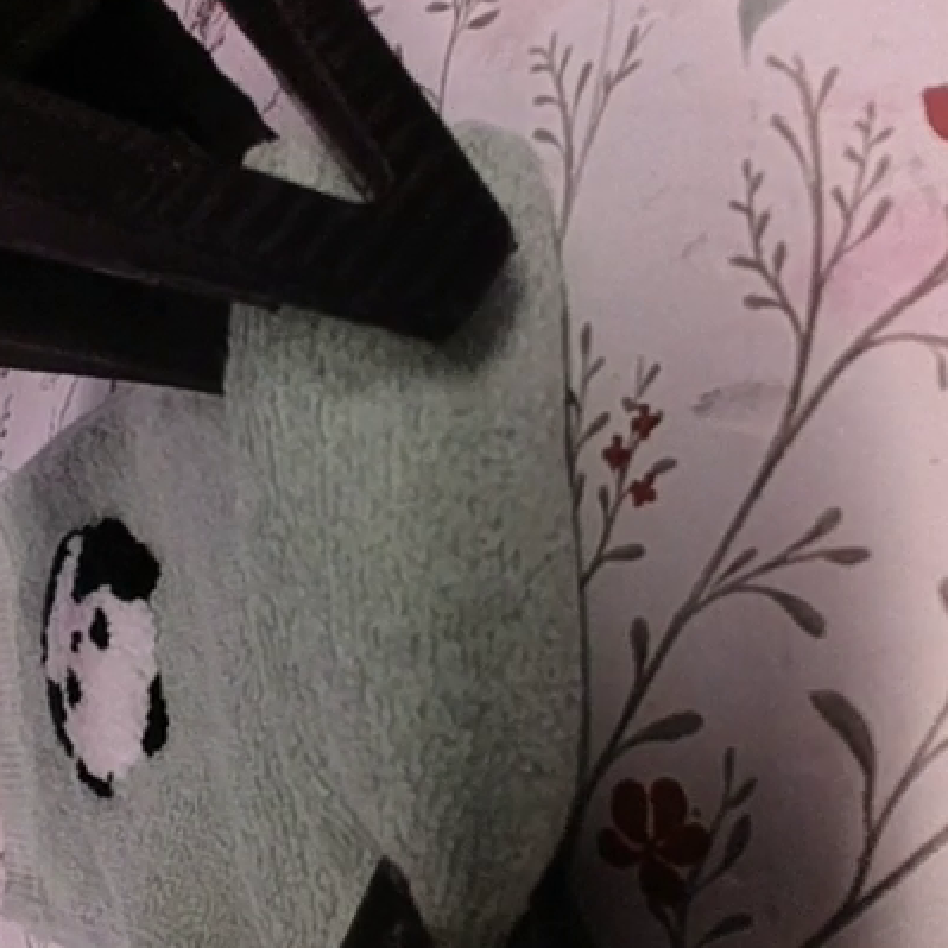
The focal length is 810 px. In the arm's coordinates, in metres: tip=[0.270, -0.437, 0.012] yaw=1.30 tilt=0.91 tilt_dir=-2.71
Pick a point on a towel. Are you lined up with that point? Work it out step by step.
Towel: at (191, 773)
Where the gripper would land if it went straight down: (513, 870)
Error right in the image ≈ -0.069 m
Error up in the image ≈ 0.006 m
Image right, in the arm's axes = (cos(yaw), sin(yaw)) = (cos(1.30), sin(1.30)) = (0.267, 0.964)
Image up, in the arm's axes = (-sin(yaw), cos(yaw)) = (-0.964, 0.267)
Move = error right · image right + error up · image up = -0.069 · (0.267, 0.964) + 0.006 · (-0.964, 0.267) = (-0.024, -0.065) m
Goal = tip + move = (0.270, -0.437) + (-0.024, -0.065) = (0.246, -0.502) m
Length of the move = √((-0.024)² + (-0.065)²) = 0.069 m
Lined up (within 0.02 m)? 0.069 ≥ 0.02, so no
